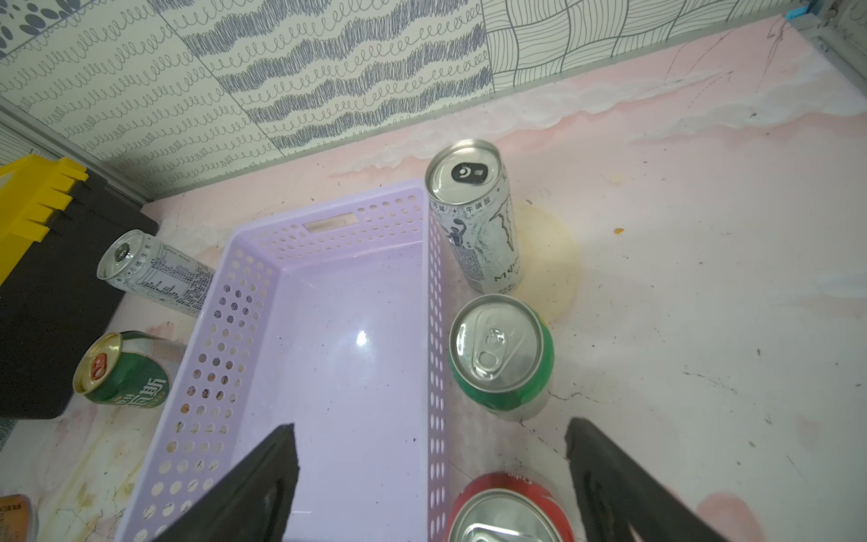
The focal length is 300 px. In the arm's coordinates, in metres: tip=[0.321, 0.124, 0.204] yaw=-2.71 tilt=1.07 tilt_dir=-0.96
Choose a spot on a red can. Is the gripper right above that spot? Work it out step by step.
Red can: at (508, 506)
Spot straight below the gripper: (503, 463)
Error right in the picture ≈ 0.013 m
Error up in the picture ≈ -0.020 m
Picture right, in the arm's axes = (cos(yaw), sin(yaw)) = (cos(-2.71), sin(-2.71)) = (-0.908, -0.418)
Picture up, in the arm's axes = (-sin(yaw), cos(yaw)) = (0.418, -0.908)
Move = error right · picture right + error up · picture up = 0.013 · (-0.908, -0.418) + (-0.020) · (0.418, -0.908) = (-0.020, 0.013) m
Goal = tip + move = (0.321, 0.124) + (-0.020, 0.013) = (0.301, 0.137) m
Distance to move = √((-0.020)² + 0.013²) = 0.024 m
Lined up (within 0.02 m)? 0.024 ≥ 0.02, so no
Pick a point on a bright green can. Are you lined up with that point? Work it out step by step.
Bright green can: at (499, 357)
Spot straight below the gripper: (503, 463)
Error right in the picture ≈ 0.016 m
Error up in the picture ≈ 0.045 m
Picture right, in the arm's axes = (cos(yaw), sin(yaw)) = (cos(-2.71), sin(-2.71)) = (-0.908, -0.418)
Picture up, in the arm's axes = (-sin(yaw), cos(yaw)) = (0.418, -0.908)
Move = error right · picture right + error up · picture up = 0.016 · (-0.908, -0.418) + 0.045 · (0.418, -0.908) = (0.004, -0.048) m
Goal = tip + move = (0.321, 0.124) + (0.004, -0.048) = (0.325, 0.076) m
Distance to move = √(0.004² + (-0.048)²) = 0.048 m
Lined up (within 0.02 m)? 0.048 ≥ 0.02, so no
